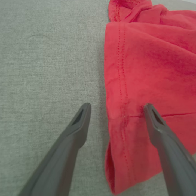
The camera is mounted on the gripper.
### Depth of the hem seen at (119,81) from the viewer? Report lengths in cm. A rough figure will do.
approximately 12 centimeters

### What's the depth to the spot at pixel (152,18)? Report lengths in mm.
approximately 177 millimeters

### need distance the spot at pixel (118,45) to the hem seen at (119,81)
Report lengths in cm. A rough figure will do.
approximately 4 centimeters

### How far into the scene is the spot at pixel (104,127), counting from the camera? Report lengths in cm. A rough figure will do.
approximately 12 centimeters

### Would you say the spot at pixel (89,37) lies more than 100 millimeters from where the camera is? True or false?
true

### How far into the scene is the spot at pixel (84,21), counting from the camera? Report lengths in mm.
approximately 181 millimeters

